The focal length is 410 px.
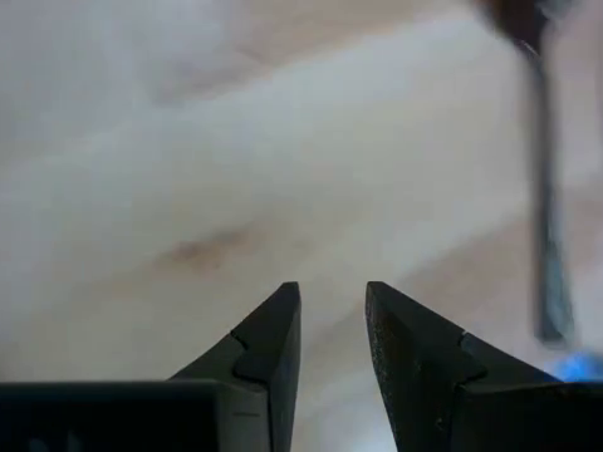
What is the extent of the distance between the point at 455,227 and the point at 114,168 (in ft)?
0.427

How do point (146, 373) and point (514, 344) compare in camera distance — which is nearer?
point (146, 373)

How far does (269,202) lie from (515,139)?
0.104 m

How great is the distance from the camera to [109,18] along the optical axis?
121 millimetres

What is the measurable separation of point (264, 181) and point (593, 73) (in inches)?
5.66

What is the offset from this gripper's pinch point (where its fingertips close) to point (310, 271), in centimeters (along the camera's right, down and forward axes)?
(-0.5, -0.3, 4.5)

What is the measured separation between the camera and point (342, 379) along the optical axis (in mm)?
169

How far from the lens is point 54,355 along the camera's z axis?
0.451ft

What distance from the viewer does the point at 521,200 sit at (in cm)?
17.3

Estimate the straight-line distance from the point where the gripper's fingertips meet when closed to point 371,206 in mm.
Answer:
57

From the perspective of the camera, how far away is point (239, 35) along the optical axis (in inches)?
5.18

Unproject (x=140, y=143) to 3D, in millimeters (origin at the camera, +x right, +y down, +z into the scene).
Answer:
(-52, -27, 131)

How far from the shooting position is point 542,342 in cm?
19.3

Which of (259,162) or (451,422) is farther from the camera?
(259,162)

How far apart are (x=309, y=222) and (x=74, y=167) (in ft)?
0.263

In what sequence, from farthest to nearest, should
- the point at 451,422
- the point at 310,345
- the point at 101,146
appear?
1. the point at 310,345
2. the point at 101,146
3. the point at 451,422

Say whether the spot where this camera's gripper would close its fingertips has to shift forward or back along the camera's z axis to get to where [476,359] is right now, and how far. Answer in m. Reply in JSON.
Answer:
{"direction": "back", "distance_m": 0.045}

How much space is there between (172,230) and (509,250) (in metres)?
0.140

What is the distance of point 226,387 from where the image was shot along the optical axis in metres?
0.037

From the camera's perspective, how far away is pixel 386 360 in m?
0.089

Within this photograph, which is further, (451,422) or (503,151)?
(503,151)

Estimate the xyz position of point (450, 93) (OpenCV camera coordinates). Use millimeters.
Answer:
(56, -50, 154)

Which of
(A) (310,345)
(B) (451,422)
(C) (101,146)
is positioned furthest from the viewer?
(A) (310,345)

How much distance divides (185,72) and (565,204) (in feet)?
0.545

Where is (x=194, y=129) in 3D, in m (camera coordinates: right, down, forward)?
(-0.036, -0.032, 0.134)

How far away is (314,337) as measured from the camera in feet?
0.529

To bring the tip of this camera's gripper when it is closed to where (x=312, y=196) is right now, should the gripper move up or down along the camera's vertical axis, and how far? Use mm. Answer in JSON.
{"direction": "up", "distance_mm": 31}
